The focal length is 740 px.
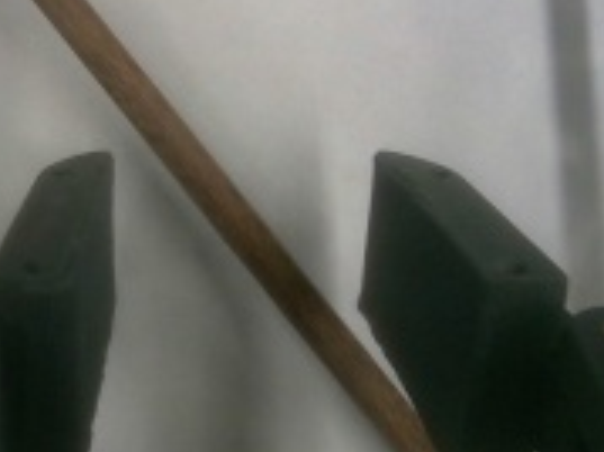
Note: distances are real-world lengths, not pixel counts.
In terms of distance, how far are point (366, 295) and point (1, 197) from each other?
0.186 ft

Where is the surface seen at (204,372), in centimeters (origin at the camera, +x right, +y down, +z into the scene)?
(-1.6, 2.4, 12.0)

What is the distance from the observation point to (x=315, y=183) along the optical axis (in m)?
0.12

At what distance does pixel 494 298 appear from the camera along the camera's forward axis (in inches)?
2.84

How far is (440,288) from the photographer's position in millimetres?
81

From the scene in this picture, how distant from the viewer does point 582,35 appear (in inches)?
5.44

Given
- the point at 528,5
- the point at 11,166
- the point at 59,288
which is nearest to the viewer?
the point at 59,288

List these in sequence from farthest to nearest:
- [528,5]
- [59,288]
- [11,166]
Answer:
[528,5] → [11,166] → [59,288]

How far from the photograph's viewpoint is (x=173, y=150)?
112 millimetres

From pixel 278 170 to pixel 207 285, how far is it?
0.02 m

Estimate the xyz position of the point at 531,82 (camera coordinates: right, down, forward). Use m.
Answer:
(0.039, -0.025, 0.135)

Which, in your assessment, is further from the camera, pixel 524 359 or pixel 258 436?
pixel 258 436

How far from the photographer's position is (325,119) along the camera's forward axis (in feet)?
0.41

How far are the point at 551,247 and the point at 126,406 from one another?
7.8 centimetres

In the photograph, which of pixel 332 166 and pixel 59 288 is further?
pixel 332 166

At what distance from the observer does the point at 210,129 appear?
0.12 m

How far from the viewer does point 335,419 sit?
0.417 ft

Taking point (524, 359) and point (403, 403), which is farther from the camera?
point (403, 403)

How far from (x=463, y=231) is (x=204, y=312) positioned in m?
0.05

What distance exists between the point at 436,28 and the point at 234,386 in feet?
0.23

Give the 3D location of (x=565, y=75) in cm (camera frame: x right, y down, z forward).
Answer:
(4.6, -2.7, 13.7)

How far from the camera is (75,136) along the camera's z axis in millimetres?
112

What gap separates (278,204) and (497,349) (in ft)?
0.18
